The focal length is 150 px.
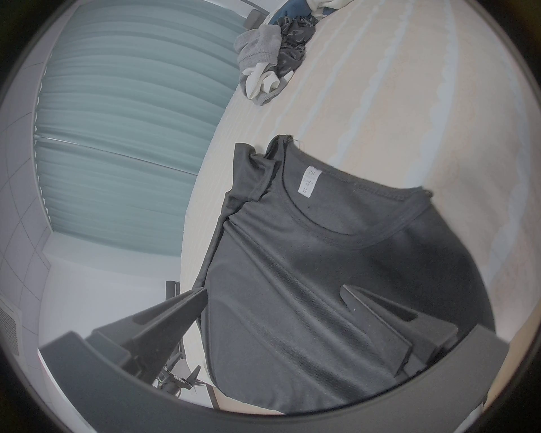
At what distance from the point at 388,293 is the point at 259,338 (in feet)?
0.562

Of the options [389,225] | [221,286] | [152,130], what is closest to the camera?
[389,225]

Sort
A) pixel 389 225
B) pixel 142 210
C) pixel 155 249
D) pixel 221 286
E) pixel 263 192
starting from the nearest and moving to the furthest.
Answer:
pixel 389 225 → pixel 263 192 → pixel 221 286 → pixel 142 210 → pixel 155 249

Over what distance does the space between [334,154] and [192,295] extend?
16.7 cm

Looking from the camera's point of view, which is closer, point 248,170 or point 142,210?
point 248,170

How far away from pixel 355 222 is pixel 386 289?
5.2 centimetres

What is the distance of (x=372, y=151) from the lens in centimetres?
10.2

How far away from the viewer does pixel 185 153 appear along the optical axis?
1347 mm

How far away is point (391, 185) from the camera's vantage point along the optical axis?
8.7cm

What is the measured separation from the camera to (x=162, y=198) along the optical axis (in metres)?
1.558

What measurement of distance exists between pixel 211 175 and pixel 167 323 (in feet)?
2.160

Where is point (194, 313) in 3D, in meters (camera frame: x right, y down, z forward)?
(-0.045, 0.058, 0.072)

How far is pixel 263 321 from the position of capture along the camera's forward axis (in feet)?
0.533

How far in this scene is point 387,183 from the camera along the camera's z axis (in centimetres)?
9.0

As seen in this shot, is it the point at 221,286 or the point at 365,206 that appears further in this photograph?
the point at 221,286

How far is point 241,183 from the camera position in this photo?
0.777 ft

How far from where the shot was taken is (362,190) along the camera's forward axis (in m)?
0.104

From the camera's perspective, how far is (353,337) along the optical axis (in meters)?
0.078

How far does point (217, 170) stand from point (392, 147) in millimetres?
554

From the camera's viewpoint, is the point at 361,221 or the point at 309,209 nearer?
the point at 361,221

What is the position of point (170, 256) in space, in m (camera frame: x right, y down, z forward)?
(-1.776, 0.707, 2.264)

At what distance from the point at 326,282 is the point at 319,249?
0.095 feet

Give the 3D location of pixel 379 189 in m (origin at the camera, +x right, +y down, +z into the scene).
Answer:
(0.081, -0.020, 0.092)
